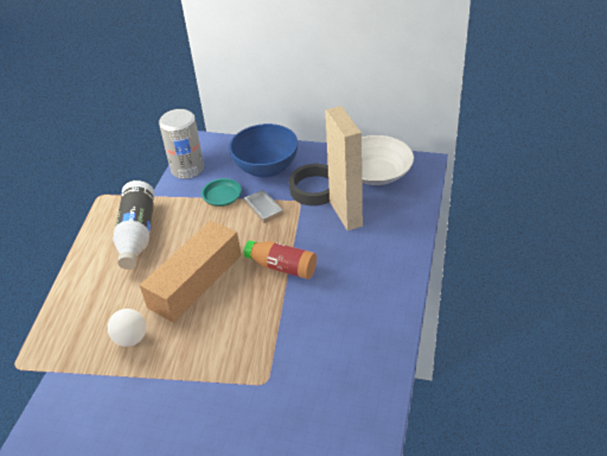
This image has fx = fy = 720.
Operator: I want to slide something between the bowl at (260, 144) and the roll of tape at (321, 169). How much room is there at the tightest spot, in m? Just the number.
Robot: 0.014
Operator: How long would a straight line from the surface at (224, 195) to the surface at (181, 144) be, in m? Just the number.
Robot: 0.122
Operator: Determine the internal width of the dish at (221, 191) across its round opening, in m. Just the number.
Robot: 0.066
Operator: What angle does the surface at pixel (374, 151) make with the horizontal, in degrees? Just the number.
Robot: 43
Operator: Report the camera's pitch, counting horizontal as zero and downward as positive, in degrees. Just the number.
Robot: 43
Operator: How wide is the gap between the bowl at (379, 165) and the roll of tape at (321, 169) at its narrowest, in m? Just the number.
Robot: 0.012
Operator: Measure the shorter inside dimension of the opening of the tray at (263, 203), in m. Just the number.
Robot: 0.033
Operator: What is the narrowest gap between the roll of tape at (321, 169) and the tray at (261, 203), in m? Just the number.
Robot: 0.037
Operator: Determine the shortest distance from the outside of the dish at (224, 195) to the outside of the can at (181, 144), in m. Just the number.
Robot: 0.043
